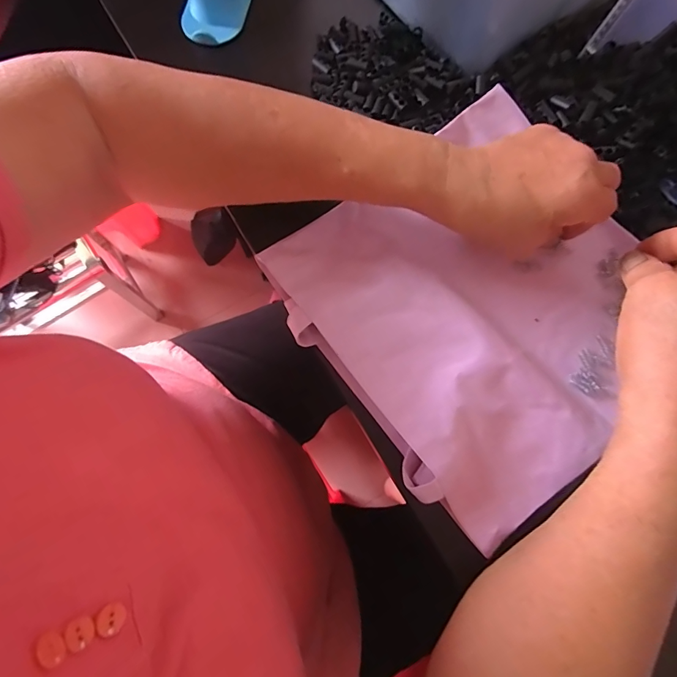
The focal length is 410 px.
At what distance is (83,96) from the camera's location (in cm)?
22.3

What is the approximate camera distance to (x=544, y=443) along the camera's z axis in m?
0.282

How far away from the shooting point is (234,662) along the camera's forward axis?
194 mm

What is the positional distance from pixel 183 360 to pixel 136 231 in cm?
80.7

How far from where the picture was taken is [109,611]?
0.178m

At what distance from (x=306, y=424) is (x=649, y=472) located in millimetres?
377

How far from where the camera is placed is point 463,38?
0.344 metres

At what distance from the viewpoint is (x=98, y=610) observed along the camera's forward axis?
0.577ft

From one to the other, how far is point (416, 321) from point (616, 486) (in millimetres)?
146

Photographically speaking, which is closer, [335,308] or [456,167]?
[456,167]

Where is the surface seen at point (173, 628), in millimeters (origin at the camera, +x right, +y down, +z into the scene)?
(-75, 133, 189)

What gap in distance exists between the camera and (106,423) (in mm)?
218

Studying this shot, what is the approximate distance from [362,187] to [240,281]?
91.1cm

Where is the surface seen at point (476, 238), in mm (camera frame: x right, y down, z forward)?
(91, -66, 272)

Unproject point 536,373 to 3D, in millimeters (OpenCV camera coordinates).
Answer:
(138, 25, 288)

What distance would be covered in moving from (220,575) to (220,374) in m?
0.244

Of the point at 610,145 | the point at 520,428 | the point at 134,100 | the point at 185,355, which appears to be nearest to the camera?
the point at 134,100

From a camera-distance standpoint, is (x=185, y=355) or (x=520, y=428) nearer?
(x=520, y=428)

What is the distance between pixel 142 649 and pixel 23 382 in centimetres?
13.2

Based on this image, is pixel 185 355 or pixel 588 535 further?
pixel 185 355

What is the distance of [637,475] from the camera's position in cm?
19.8

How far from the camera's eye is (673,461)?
0.631 ft

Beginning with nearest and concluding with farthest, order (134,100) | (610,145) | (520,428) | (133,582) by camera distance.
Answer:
(133,582) → (134,100) → (520,428) → (610,145)
